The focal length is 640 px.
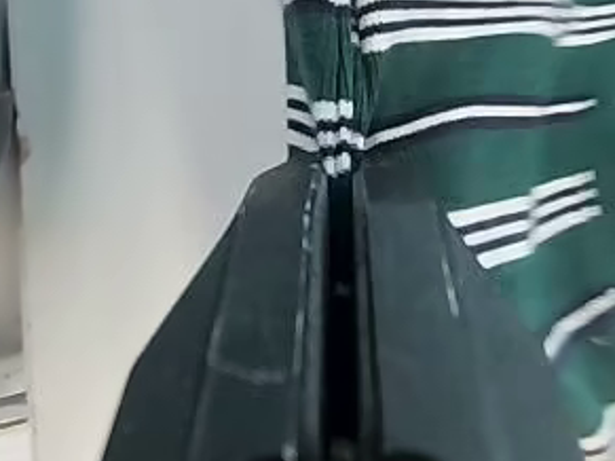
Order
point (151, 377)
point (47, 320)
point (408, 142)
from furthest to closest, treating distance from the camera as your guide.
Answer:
point (47, 320), point (408, 142), point (151, 377)

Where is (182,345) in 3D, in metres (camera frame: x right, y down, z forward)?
(-0.012, 0.011, 0.062)

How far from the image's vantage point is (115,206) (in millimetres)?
144

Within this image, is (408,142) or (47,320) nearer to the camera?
(408,142)

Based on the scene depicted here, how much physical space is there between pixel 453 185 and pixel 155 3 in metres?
0.095

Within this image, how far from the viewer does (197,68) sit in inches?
5.89

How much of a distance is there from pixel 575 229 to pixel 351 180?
0.058 metres

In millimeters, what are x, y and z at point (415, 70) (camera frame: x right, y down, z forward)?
(18, -26, 103)

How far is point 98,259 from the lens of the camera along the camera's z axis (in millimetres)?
141

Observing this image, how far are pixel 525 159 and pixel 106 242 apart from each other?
89mm

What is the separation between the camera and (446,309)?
0.062m

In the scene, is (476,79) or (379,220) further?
(476,79)

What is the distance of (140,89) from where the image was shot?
5.94 inches

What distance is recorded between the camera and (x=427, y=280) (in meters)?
0.064

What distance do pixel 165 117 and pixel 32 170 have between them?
3.2 cm

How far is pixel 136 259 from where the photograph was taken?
140 mm

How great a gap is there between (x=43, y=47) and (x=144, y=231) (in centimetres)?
5.6

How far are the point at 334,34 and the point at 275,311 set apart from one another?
0.053 meters

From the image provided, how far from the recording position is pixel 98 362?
13.6 cm

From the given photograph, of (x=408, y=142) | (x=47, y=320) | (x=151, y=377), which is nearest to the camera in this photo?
(x=151, y=377)

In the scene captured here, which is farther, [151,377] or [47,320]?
[47,320]

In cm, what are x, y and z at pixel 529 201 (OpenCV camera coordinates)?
(4.0, -0.5, 11.6)

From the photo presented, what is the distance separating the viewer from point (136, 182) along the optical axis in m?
0.145
